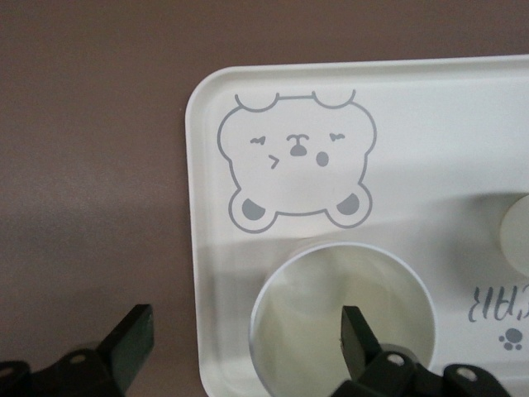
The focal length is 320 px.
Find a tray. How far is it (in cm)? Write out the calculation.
Pixel: (419, 181)
Edges: (192, 226), (499, 225)
Size in pixels = sqrt((499 - 192)**2 + (226 - 225)**2) = 307 px
True size ~ 20.3 cm
Depth = focal length * true size / size in pixels = 320 * 20.3 / 307 = 21.2 cm
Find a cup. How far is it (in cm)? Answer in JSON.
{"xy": [296, 313], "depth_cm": 20.9}
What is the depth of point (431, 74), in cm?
20.7
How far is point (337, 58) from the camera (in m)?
0.21
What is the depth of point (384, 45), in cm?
21.0
